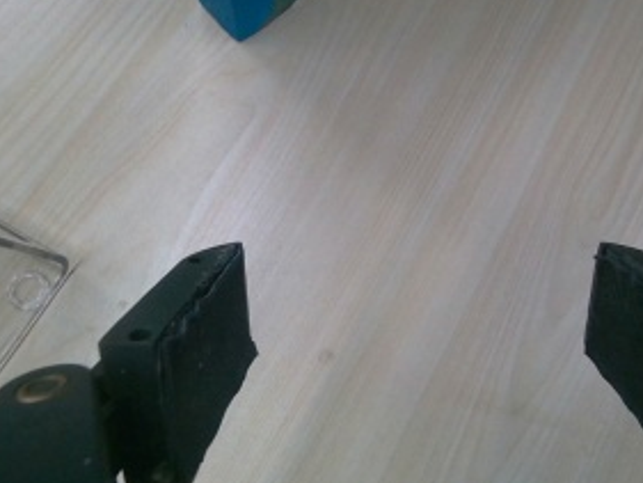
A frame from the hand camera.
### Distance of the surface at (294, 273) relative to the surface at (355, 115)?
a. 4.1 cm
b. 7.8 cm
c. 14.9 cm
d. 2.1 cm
b.

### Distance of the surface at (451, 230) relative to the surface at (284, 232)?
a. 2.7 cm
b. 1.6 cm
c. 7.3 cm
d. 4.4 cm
c.

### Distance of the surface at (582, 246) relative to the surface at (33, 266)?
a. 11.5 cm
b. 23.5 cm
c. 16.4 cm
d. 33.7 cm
b.

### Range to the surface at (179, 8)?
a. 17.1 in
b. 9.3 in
b.

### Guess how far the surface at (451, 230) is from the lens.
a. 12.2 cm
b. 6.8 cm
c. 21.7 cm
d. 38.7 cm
c.

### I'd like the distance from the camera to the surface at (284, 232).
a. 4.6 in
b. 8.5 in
b.

